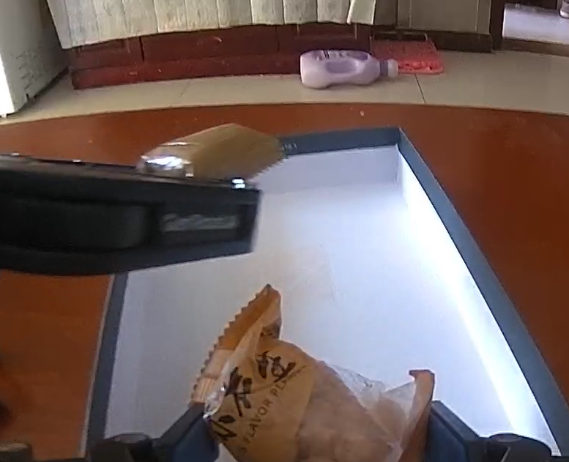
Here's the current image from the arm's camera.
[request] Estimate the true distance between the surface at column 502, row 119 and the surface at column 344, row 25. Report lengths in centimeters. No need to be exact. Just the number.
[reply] 149
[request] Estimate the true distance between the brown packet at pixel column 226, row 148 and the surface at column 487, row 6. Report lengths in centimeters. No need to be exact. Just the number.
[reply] 225
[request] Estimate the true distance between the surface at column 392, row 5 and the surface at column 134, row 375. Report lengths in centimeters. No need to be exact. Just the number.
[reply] 220
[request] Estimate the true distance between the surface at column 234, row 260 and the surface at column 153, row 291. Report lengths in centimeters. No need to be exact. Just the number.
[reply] 5
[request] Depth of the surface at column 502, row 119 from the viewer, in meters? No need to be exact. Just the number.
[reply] 0.47
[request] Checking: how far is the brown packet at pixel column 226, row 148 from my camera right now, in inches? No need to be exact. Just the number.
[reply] 9
